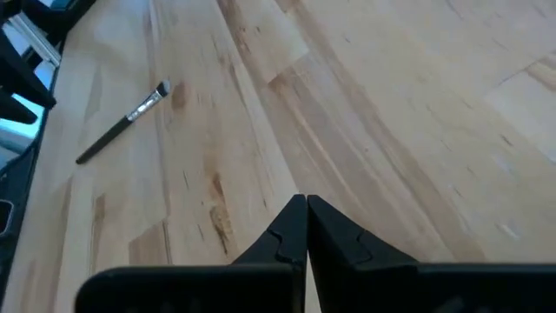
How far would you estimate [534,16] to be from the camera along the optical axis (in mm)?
114

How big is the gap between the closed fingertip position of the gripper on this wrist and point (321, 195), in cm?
2.6

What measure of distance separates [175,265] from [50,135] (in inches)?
13.19

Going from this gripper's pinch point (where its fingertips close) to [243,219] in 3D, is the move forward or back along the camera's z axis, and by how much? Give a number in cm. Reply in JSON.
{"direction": "forward", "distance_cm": 4.4}

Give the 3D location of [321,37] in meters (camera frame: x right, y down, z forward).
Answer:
(0.024, -0.074, 0.175)

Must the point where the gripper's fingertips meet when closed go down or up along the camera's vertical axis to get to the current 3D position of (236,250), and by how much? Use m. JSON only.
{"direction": "down", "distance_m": 0.030}

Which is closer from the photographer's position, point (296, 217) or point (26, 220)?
point (296, 217)

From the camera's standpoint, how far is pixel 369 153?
129 millimetres

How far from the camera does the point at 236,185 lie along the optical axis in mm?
165

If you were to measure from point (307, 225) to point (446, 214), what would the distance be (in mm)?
58

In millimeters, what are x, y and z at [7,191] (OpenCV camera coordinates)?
(-353, 44, 359)

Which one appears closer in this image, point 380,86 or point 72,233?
point 380,86

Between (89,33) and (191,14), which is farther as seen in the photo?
(89,33)

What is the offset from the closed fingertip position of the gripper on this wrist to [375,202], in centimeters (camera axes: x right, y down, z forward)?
(2.9, 0.0, 1.0)

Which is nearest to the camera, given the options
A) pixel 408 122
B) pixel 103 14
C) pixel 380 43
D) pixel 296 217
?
pixel 296 217

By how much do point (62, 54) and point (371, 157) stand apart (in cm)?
61.0

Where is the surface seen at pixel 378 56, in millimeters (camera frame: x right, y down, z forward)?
(50, -52, 147)

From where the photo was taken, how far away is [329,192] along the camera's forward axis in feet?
0.433

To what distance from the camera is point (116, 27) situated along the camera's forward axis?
40.4cm

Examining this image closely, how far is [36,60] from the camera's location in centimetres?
57.1

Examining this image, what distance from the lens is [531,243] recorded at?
0.291 feet

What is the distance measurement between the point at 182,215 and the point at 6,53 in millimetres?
180

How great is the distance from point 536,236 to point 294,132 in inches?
4.24

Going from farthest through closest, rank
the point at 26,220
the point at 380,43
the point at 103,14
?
the point at 103,14
the point at 26,220
the point at 380,43

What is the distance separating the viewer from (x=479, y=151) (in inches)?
4.17

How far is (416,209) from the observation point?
0.110m

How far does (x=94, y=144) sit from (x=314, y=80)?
0.237 metres
